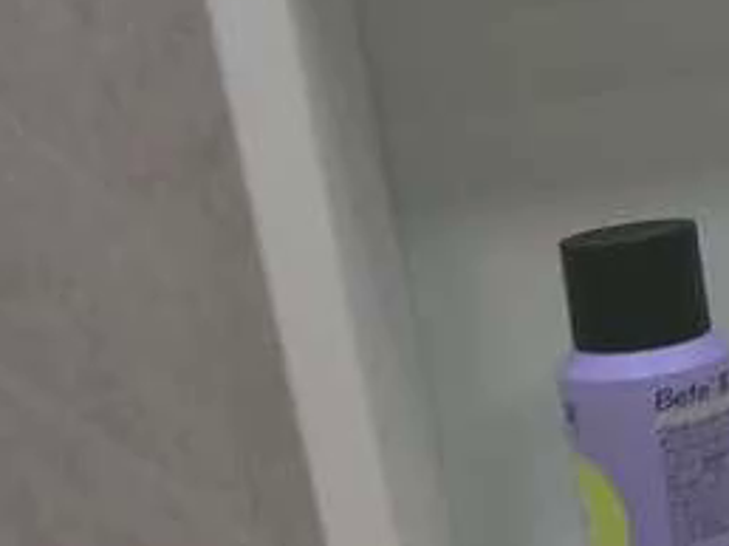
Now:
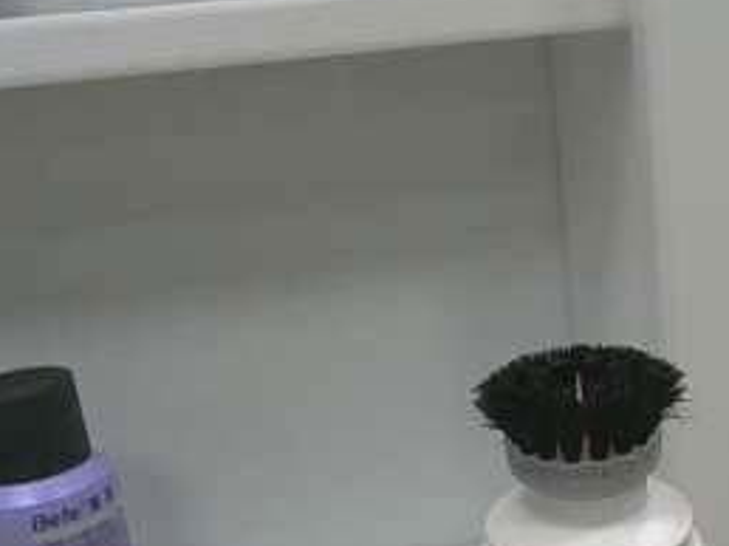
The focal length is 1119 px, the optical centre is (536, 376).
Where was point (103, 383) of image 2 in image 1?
hidden
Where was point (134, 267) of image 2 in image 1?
[719, 131]
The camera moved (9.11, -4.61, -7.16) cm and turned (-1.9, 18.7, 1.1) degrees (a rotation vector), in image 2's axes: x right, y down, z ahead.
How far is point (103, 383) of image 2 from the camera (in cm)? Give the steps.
Match in image 1: hidden, so can't triangulate
Depth ≈ 41.8 cm
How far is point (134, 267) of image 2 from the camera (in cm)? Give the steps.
Match in image 1: (719, 131)
Lens distortion: small
Corrected for the turn = (719, 131) rotated by (1.9, -18.7, -1.1) degrees = (345, 91)
Disparity in x = 345 − 134 = 211 px
Pixels from centre = 345 − 536 = -191 px
Depth = (focal length × move right − pixels from centre × move ahead) ÷ disparity = (1119 × 9.11 − (-191) × (-7.16)) ÷ 211 = (10194.09 − 1367.56) ÷ 211 = 8826.53 ÷ 211 = 41.8 cm
